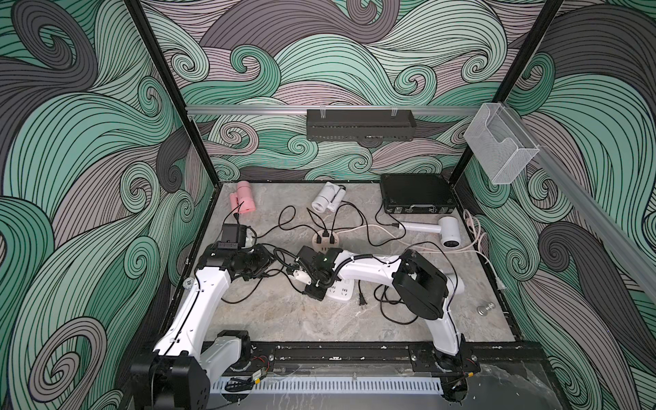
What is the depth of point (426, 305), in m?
0.487
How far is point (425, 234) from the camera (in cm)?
104.0
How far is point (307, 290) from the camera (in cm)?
77.8
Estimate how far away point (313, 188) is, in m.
1.216
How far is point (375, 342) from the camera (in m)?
0.792
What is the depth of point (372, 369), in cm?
73.4
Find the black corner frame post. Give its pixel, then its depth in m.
(460, 171), 1.192 m
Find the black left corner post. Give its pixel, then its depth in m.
(192, 127), 1.015 m
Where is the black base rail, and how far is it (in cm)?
(389, 358), 75.9 cm
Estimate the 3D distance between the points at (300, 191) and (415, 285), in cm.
79.5
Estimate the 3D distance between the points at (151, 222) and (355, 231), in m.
0.740
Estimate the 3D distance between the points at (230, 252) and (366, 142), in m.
0.785
